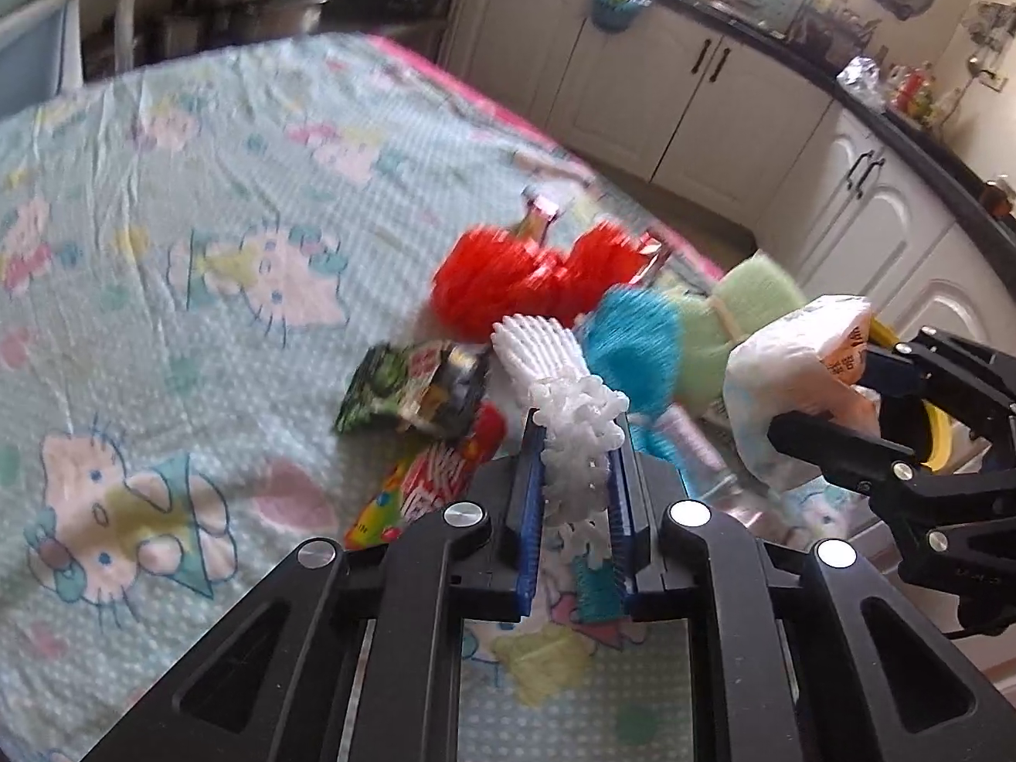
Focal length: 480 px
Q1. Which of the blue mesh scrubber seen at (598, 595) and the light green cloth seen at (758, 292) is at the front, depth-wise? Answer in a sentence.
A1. The closer one is the blue mesh scrubber.

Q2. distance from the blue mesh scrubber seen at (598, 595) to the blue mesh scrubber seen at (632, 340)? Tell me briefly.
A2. Close to 0.122 m.

